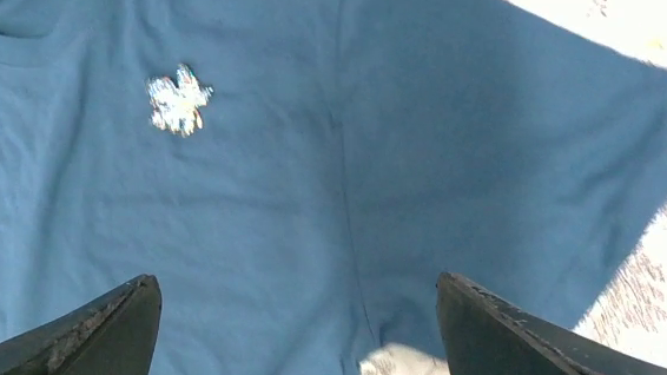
**Question:** How far is it from the fingertips to the fabric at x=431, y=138 (metres)? Tell me briefly.
**Answer:** Looks like 0.164m.

